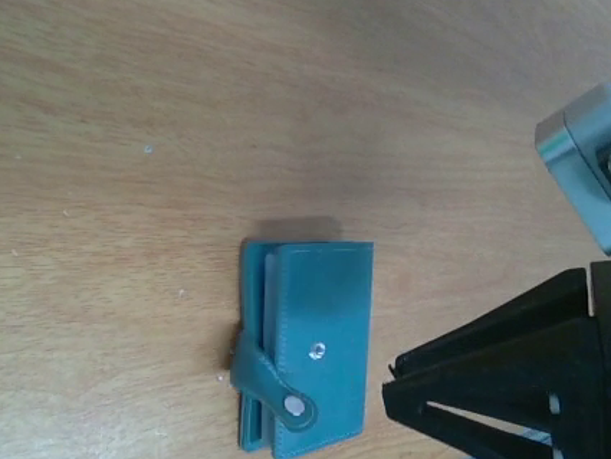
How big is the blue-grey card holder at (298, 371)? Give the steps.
True size: about 10.4 cm
Edges: (294, 456), (306, 243)
Apparent size = sqrt((306 - 294)^2 + (456 - 243)^2) = 213 px
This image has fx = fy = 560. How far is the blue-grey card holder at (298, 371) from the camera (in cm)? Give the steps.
Depth = focal length * true size / apparent size = 560 * 10.4 / 213 = 27.3 cm
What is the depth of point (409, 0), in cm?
32.7
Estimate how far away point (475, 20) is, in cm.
37.6
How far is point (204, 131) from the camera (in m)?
0.244
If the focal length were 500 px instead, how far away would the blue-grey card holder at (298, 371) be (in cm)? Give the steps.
Depth = focal length * true size / apparent size = 500 * 10.4 / 213 = 24.4 cm
